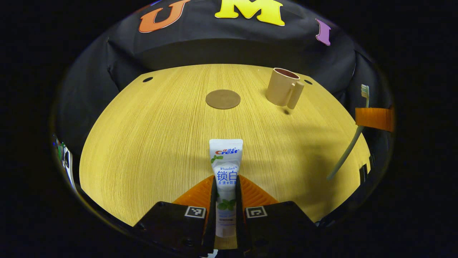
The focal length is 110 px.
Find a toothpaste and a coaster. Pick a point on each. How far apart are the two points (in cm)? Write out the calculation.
Toothpaste: pixel (224, 148), depth ≈ 14.7 cm
Coaster: pixel (223, 99), depth ≈ 25.9 cm
Difference across the image ≈ 11.1 cm
Depth difference = 25.9 - 14.7 = 11.2 cm
Total distance = sqrt(difference across the image^2 + depth difference^2) = sqrt(11.1^2 + 11.2^2) = 15.8 cm
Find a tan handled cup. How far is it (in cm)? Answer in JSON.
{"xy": [285, 87], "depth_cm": 21.5}
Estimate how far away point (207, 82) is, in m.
0.32
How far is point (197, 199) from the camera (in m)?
0.08
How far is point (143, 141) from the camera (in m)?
0.17
